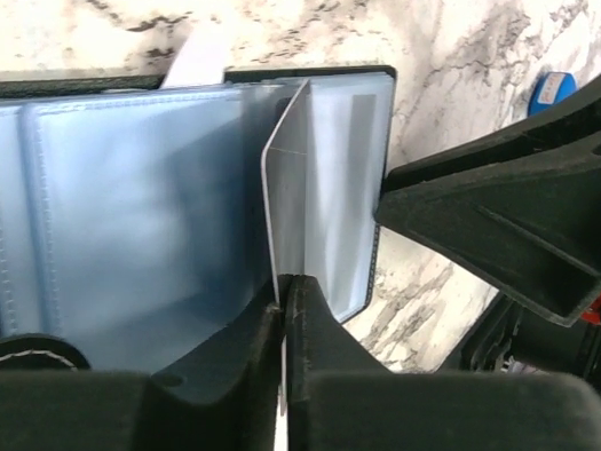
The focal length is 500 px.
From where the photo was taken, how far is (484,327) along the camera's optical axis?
378 millimetres

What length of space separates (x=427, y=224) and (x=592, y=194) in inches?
2.19

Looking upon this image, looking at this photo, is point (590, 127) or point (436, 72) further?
point (436, 72)

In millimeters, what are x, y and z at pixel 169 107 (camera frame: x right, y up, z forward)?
(-29, 27, 113)

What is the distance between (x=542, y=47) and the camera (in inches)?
13.03

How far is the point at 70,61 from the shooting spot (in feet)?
0.332

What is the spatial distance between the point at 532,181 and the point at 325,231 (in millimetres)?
72

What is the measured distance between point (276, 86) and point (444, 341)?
0.245 metres

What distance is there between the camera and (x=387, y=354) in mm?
260

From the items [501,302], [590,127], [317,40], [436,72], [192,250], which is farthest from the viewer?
[501,302]

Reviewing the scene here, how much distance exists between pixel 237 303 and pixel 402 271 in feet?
0.405

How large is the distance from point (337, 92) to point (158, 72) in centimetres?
6.0

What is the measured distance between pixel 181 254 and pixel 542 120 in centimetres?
14.1

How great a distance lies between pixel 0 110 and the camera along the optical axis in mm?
87

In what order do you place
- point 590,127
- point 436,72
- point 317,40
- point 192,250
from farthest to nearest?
point 436,72 → point 590,127 → point 317,40 → point 192,250

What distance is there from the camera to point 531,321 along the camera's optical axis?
408 millimetres

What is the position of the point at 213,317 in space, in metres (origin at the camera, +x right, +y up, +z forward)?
(-0.025, -0.026, 0.141)

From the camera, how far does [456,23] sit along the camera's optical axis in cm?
22.6

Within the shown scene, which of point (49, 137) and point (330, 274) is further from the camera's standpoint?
point (330, 274)

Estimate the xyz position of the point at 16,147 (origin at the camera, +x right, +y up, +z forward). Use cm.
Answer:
(-5.1, 1.4, 9.0)

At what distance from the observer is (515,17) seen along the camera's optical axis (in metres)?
0.281

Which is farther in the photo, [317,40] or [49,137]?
[317,40]

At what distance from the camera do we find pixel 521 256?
0.180m
